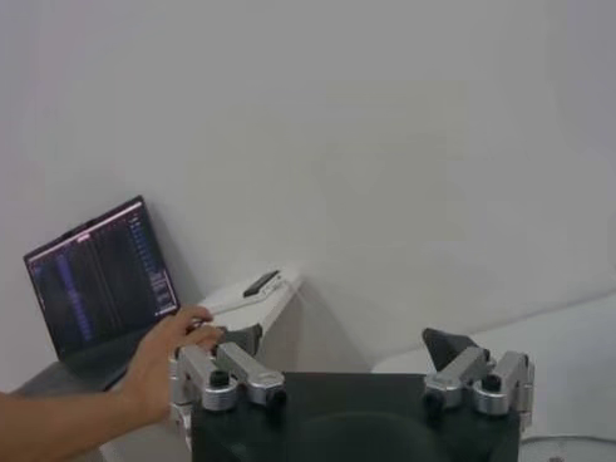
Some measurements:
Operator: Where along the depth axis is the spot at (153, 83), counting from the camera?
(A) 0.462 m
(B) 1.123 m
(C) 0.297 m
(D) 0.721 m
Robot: D
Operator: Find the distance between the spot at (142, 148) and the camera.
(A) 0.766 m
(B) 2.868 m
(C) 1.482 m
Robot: A
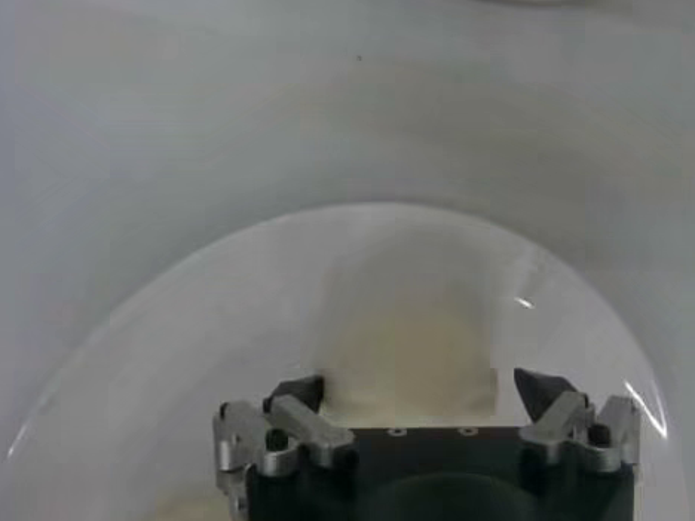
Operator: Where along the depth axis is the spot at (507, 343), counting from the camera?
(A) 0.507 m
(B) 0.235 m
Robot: B
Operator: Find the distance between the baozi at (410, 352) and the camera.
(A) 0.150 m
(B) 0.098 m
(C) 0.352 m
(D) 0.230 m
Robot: D
